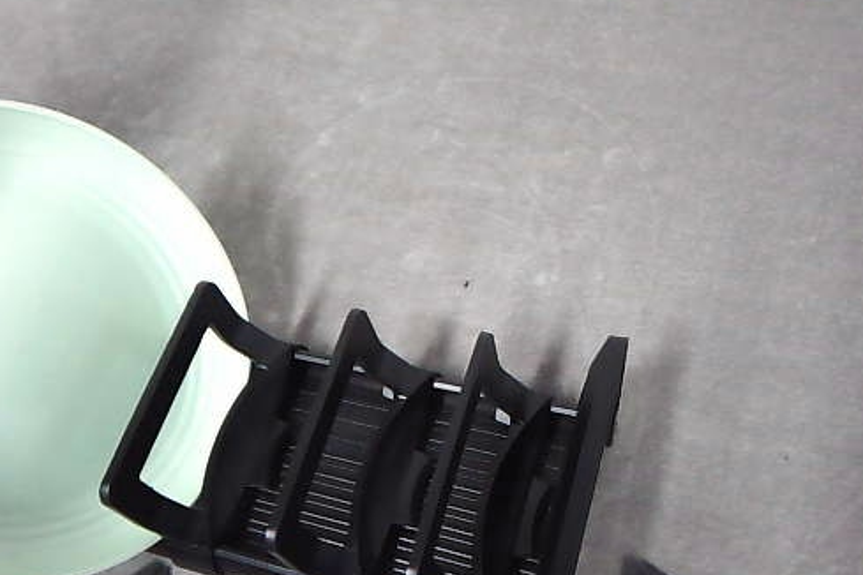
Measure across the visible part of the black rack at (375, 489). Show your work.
Actual size ≈ 17.8 cm
Edges: (137, 408), (588, 508)
Size in pixels = √((588 − 137)² + (508 − 408)²) = 462 px
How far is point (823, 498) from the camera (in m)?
0.334
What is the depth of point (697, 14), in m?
0.466
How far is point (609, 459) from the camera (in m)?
0.358
